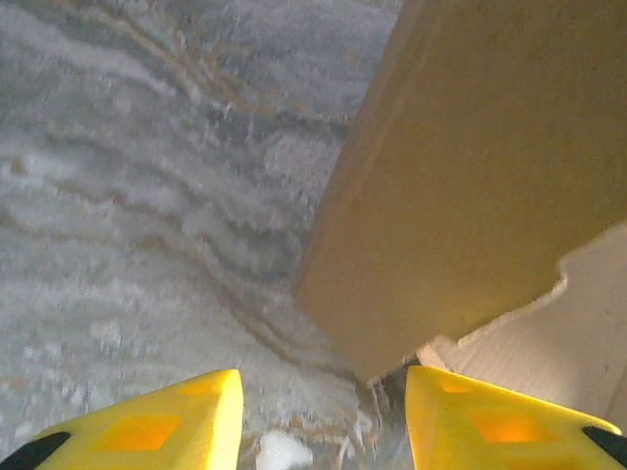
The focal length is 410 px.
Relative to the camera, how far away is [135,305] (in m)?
0.142

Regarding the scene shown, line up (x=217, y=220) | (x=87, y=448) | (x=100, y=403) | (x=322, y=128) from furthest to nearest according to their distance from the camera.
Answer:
(x=322, y=128) > (x=217, y=220) > (x=100, y=403) > (x=87, y=448)

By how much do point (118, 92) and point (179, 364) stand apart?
0.107 m

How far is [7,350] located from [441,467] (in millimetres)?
129

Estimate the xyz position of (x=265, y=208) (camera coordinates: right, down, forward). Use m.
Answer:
(-0.020, -0.011, 0.171)

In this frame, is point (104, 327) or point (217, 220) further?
point (217, 220)

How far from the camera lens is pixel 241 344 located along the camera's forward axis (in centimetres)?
15.3

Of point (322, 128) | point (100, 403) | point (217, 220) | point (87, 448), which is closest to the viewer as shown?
point (87, 448)

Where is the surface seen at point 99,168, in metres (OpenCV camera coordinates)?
(-0.079, -0.024, 0.149)

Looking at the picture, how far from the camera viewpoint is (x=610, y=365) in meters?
0.233

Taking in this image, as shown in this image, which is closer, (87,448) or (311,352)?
(87,448)

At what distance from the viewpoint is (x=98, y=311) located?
0.448 ft

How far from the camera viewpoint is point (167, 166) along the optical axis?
0.523 feet

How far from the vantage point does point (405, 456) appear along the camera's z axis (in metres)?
0.167

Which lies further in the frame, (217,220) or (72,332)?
(217,220)

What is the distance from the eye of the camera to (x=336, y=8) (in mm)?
220

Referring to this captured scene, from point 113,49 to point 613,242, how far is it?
30.8 cm

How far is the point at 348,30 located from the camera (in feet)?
0.719

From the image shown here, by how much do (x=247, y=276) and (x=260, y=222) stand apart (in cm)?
2.3

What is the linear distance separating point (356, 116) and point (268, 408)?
0.142 meters

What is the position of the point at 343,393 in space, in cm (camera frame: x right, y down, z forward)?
(1.2, 6.4, 16.3)

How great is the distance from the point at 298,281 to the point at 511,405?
0.327ft

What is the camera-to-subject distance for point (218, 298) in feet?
0.504
